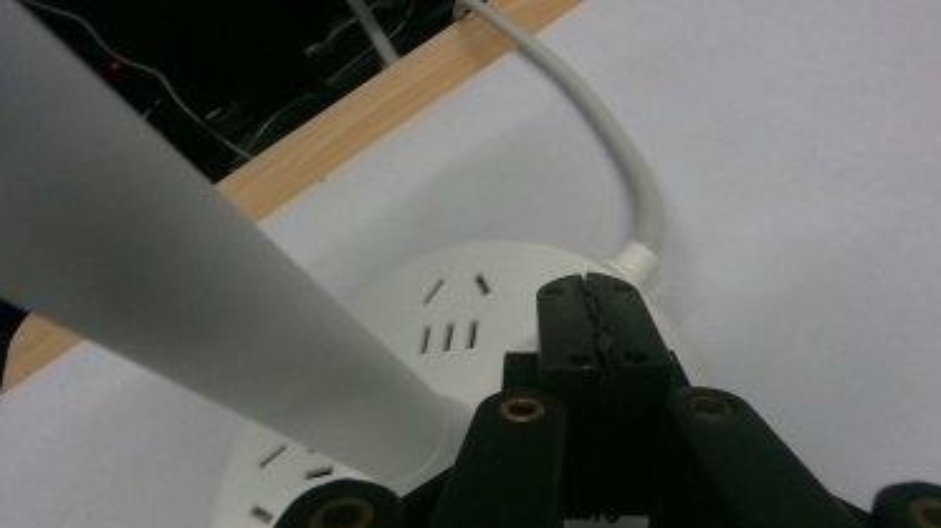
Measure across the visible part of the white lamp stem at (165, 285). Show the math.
True size ≈ 2.1 cm
Opposite edges: (109, 347), (234, 211)
Size in the image = sqrt((234 - 109)^2 + (347 - 211)^2) = 185 px
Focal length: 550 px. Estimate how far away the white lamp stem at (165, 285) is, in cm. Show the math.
Depth = focal length * true size / size in the image = 550 * 2.1 / 185 = 6.2 cm
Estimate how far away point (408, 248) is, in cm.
20.4
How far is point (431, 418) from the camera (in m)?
0.095
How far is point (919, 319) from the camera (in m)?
0.128
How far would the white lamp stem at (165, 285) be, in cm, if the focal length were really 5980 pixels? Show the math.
Depth = focal length * true size / size in the image = 5980 * 2.1 / 185 = 67.9 cm
